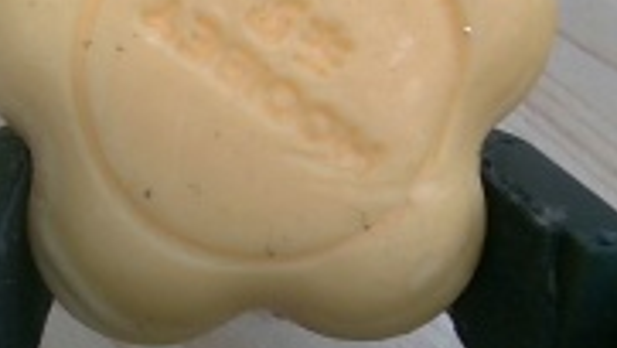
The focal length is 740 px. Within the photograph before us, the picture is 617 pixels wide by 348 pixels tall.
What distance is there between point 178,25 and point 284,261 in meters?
0.024

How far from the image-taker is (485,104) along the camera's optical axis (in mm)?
75

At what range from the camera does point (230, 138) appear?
69 mm

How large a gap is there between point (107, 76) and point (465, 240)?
0.127 feet

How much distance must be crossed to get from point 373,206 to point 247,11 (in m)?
0.022

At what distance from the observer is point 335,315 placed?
74mm

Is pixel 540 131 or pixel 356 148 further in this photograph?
pixel 540 131

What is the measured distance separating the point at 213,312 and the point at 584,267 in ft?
0.116

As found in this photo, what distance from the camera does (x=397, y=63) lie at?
0.227 feet

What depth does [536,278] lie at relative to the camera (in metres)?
0.079

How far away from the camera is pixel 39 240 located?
0.245 ft

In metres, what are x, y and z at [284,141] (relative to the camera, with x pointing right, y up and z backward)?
(-0.002, 0.003, -0.069)

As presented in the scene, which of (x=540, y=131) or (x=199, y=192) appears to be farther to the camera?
(x=540, y=131)

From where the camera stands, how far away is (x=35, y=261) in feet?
0.255

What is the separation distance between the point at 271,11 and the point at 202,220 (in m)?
0.020

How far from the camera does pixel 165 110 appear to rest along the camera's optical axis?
6.8cm

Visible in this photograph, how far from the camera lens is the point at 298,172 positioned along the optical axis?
2.75 inches

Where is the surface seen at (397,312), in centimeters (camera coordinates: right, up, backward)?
(0.8, -1.3, -7.4)

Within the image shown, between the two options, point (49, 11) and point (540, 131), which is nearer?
point (49, 11)

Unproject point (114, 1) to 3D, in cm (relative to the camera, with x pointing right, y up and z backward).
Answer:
(-1.8, 1.6, -6.6)
